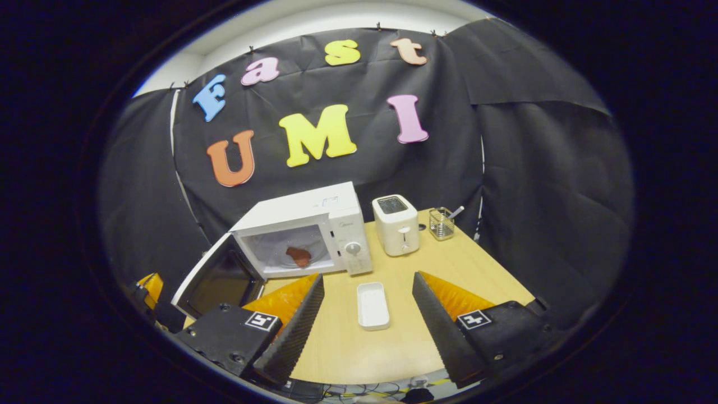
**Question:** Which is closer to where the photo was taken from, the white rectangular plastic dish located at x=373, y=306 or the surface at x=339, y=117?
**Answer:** the white rectangular plastic dish located at x=373, y=306

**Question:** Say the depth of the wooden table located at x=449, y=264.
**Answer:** 19.7 inches

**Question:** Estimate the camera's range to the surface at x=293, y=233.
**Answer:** 27.2 inches

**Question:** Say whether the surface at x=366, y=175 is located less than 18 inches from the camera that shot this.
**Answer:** no

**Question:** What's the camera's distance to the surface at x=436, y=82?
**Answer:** 27.2 inches

